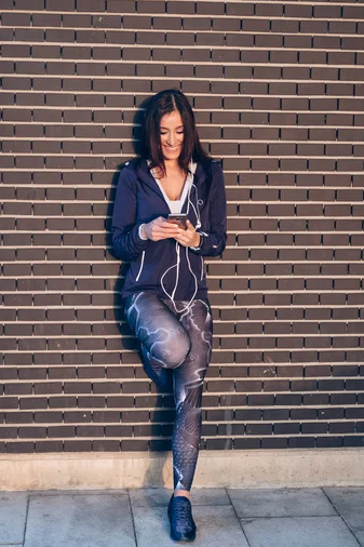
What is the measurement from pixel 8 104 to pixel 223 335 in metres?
1.75

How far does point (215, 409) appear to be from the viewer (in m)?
5.84

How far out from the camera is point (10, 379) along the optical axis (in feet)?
18.7

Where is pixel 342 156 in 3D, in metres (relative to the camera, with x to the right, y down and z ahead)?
(0.91, -0.66, 5.74)

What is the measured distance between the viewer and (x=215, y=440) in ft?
19.3

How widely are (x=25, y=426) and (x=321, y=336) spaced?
69.6 inches

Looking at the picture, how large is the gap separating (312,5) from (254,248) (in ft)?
4.49

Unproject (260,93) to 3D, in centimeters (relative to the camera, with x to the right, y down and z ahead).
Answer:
(43, -99, 562)

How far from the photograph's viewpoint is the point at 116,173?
559cm

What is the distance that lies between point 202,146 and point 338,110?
80 cm

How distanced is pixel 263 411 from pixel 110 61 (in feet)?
7.07

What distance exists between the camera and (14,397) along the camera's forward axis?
18.8 ft

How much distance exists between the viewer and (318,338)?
5.86 m

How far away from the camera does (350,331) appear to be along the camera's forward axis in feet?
19.3

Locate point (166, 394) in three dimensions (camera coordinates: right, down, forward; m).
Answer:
(-0.09, 0.69, 5.80)

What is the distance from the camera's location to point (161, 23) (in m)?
5.50

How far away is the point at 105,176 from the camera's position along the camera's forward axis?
5.59 metres

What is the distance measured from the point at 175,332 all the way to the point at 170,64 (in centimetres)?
147
